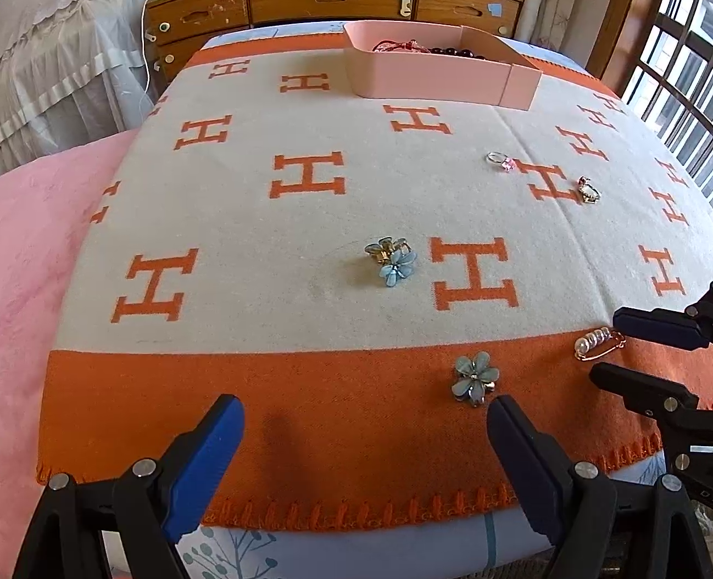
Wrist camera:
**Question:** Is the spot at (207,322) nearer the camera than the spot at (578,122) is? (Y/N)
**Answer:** Y

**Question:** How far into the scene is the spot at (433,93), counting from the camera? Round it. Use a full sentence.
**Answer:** The range from the camera to the spot at (433,93) is 0.26 metres.

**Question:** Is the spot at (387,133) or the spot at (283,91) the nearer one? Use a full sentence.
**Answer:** In the depth comparison of the spot at (387,133) and the spot at (283,91), the closer one is the spot at (387,133).

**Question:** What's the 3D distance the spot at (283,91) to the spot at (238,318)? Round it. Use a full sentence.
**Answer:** The estimated distance from the spot at (238,318) to the spot at (283,91) is 0.23 metres.

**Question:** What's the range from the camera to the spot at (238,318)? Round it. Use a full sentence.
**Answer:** The spot at (238,318) sits 0.15 metres from the camera.

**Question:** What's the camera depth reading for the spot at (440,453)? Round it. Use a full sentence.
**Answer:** The spot at (440,453) has a depth from the camera of 0.12 metres.

